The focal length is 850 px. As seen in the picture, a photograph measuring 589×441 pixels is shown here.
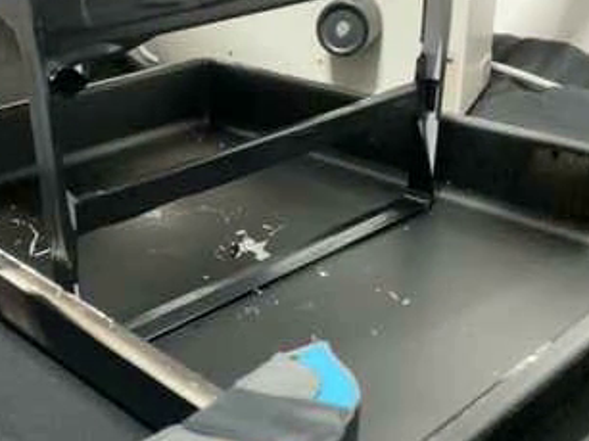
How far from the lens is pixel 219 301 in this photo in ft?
1.295

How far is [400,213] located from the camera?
1.598 ft

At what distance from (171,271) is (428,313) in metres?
0.129

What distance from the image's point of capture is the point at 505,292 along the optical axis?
414mm

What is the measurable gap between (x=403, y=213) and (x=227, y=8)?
0.186 metres

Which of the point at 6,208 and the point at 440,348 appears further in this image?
the point at 6,208

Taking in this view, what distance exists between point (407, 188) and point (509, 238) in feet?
0.262

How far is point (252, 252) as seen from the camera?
450mm

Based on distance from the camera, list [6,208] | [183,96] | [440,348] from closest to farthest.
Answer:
[440,348] → [6,208] → [183,96]

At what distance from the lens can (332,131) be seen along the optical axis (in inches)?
16.83

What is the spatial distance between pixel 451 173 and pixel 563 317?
0.464ft

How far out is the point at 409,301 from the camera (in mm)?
404

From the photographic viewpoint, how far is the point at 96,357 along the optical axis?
0.313 meters

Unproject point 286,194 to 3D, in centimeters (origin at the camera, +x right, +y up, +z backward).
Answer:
(-0.5, 1.6, -52.1)

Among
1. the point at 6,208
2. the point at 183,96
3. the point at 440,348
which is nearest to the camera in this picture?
the point at 440,348

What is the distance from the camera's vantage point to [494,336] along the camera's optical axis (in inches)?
14.90

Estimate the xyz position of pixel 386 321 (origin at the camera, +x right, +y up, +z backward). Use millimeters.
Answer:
(41, -45, -388)

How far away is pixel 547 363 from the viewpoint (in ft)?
0.906

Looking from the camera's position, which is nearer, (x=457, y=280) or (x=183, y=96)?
(x=457, y=280)

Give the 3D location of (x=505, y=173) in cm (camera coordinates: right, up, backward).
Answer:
(11.5, 2.5, -49.1)

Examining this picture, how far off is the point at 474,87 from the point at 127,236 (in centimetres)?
34.0

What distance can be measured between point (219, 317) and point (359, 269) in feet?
0.269
